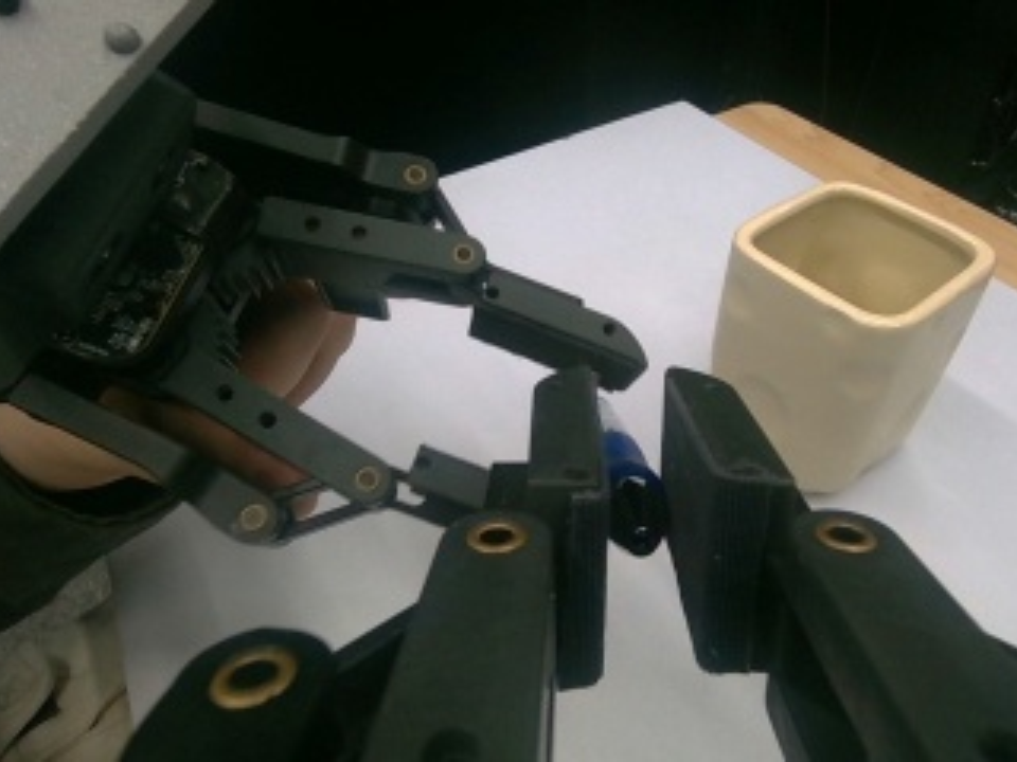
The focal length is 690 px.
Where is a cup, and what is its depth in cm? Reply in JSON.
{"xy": [808, 354], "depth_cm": 26.3}
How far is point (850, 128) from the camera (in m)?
1.562
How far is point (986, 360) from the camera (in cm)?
37.7
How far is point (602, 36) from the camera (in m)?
1.209
